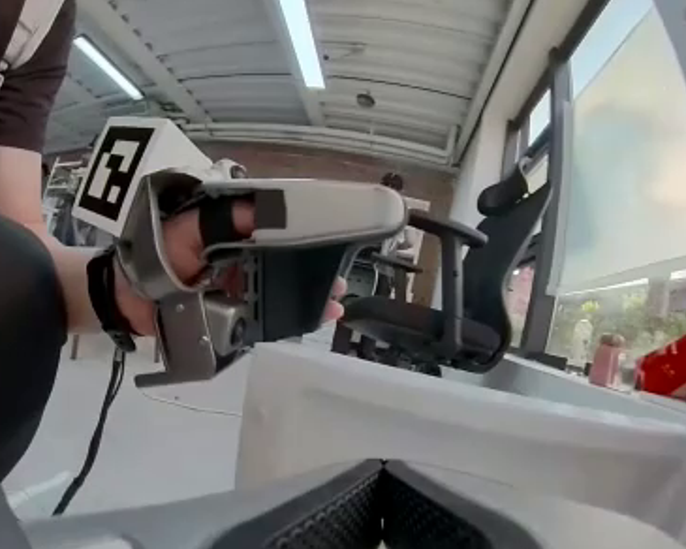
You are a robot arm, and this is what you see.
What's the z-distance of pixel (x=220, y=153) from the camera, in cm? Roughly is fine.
424 cm.
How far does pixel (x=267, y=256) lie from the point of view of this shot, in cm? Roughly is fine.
17 cm.
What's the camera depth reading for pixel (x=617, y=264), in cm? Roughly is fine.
81 cm.
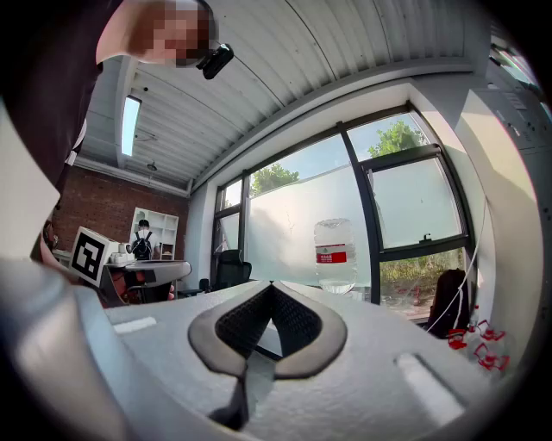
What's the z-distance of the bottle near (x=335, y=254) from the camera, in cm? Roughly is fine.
65 cm.
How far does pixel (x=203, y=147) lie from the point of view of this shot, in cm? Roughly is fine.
201 cm.
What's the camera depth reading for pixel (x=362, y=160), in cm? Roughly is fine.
110 cm.
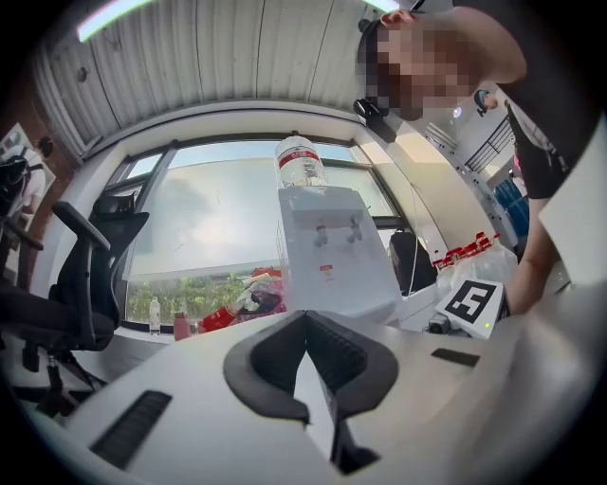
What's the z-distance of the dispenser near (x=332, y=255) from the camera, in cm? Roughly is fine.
40 cm.
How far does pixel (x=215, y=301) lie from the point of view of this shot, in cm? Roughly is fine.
81 cm.
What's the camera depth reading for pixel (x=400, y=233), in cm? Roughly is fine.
108 cm.
